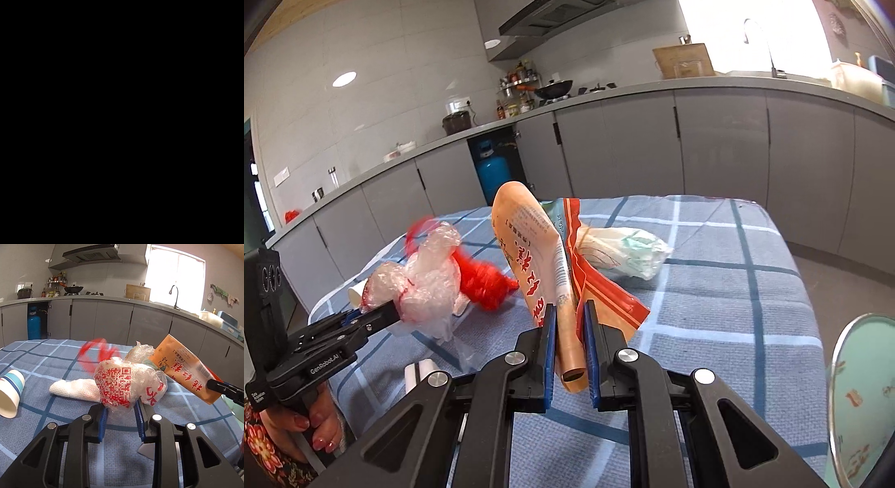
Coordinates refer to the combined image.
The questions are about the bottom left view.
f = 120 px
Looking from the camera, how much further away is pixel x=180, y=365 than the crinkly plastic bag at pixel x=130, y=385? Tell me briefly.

Close to 9.3 centimetres.

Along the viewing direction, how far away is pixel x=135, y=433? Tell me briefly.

16.8 centimetres, roughly.

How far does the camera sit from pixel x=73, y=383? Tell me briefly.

I'd say 22.5 centimetres.

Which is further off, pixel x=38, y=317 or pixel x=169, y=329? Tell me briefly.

The more distant is pixel x=38, y=317.

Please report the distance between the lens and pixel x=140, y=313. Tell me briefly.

I'd say 113.5 centimetres.

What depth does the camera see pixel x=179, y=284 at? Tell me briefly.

Roughly 127.5 centimetres.

